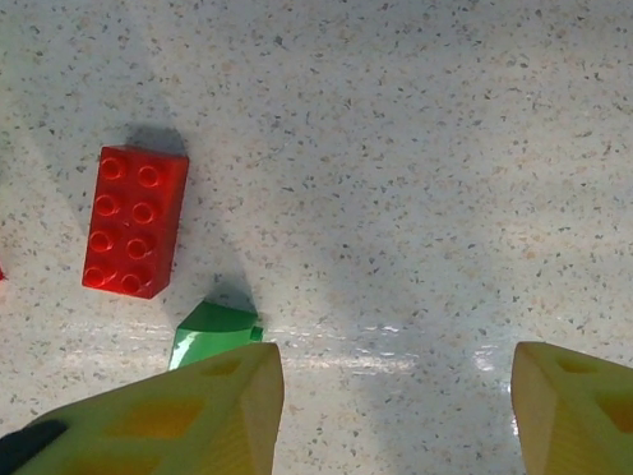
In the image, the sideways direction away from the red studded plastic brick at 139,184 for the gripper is right.
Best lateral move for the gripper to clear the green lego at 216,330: right.
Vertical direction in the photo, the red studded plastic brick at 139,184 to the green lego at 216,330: down.
